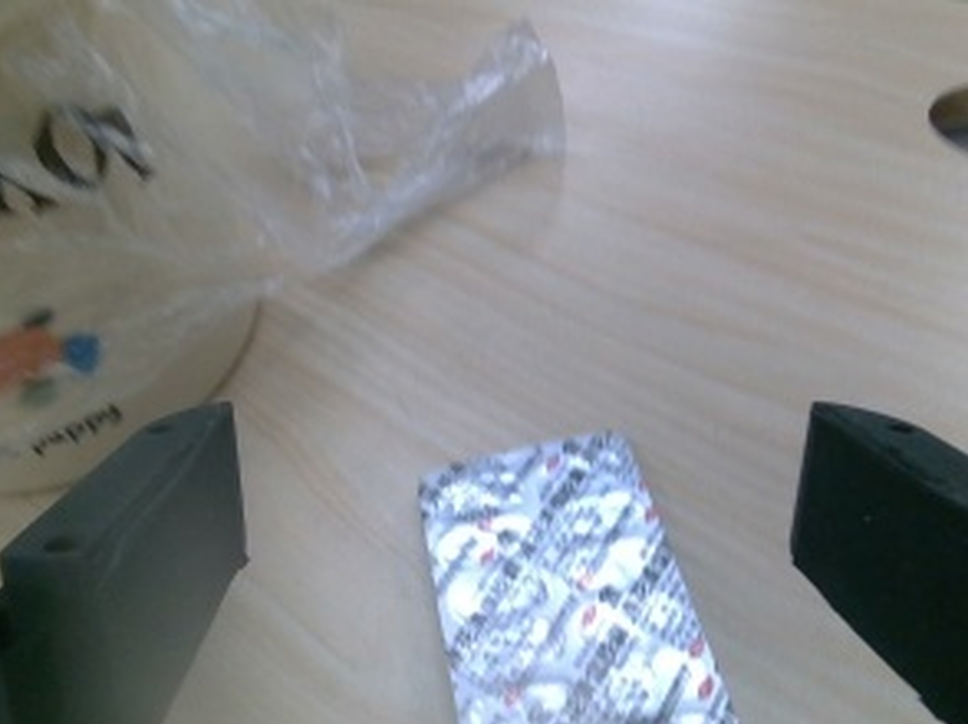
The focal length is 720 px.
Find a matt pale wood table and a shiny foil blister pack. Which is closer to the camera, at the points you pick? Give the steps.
Matt pale wood table: pixel (775, 248), depth ≈ 23.5 cm
Shiny foil blister pack: pixel (581, 620), depth ≈ 16.1 cm
Depths: 16.1 < 23.5
Closer to the camera: shiny foil blister pack
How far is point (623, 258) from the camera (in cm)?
24.0
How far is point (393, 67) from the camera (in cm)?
33.0
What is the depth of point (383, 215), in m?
0.245
